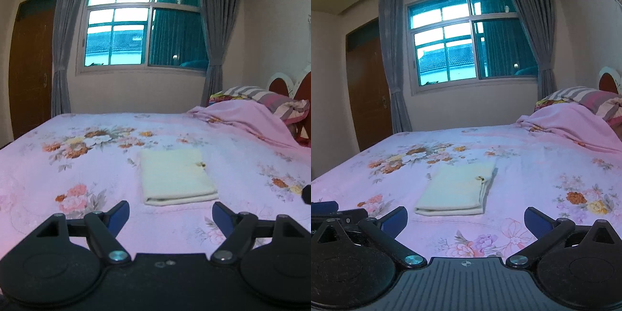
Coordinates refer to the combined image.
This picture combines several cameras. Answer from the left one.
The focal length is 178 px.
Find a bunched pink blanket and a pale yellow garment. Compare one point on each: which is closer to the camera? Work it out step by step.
Bunched pink blanket: at (247, 120), depth ≈ 93.1 cm
Pale yellow garment: at (176, 176), depth ≈ 47.1 cm
Comparison: 47.1 < 93.1
Answer: pale yellow garment
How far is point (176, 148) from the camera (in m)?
0.703
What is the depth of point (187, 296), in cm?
4.2
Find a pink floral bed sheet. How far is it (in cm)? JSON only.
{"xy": [56, 172], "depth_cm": 46.9}
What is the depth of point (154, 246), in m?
0.285
